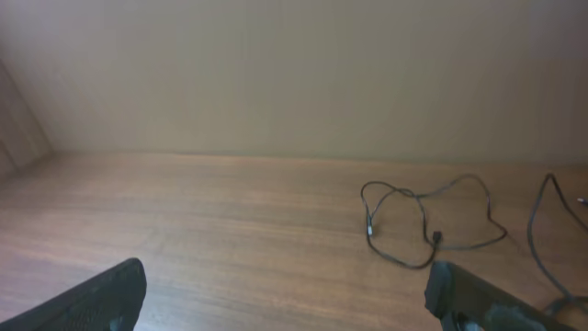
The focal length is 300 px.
The plain wall at pixel (276, 64) appears at a camera distance of 24.9 inches.
The plain wall at pixel (276, 64) lies at a distance from the surface at (536, 85) of about 19.2 inches.
Measured from the camera, the surface at (26, 18) is 28.9 inches away.
The surface at (254, 133) and the surface at (536, 85) differ in depth, and the closer of them is the surface at (536, 85).
Of the surface at (553, 200) and the surface at (389, 165), the more remote from the camera is the surface at (389, 165).
